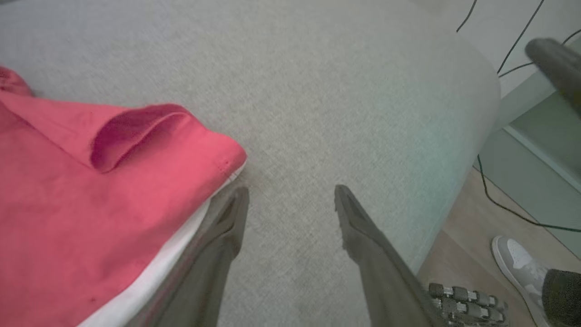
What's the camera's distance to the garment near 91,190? 117 mm
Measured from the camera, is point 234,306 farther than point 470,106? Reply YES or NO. NO
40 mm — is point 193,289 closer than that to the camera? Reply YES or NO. NO
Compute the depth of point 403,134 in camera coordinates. 224 mm
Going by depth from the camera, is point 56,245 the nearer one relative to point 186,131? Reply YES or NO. YES
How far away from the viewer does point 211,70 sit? 193 mm
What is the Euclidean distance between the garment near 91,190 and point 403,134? 252 mm
